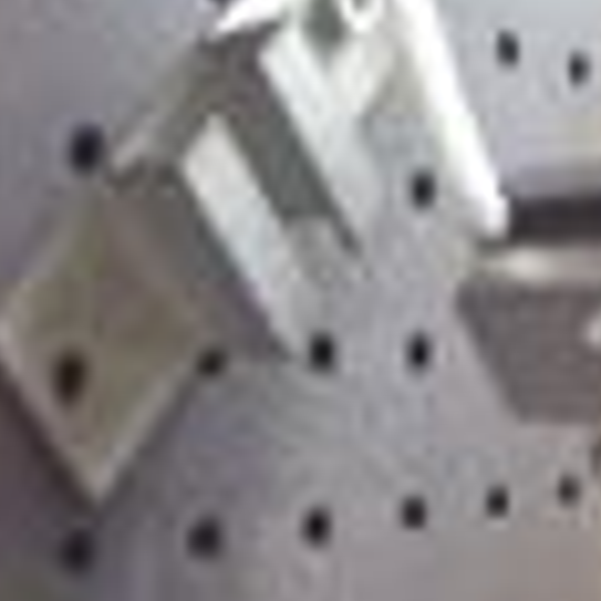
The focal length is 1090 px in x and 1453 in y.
What's the camera depth reading for the clip at (202, 212)?
155 mm
The surface at (264, 326) and the surface at (419, 295): which one is nearer to the camera?
the surface at (264, 326)
Distance of the surface at (398, 129) from the lens?
213 mm
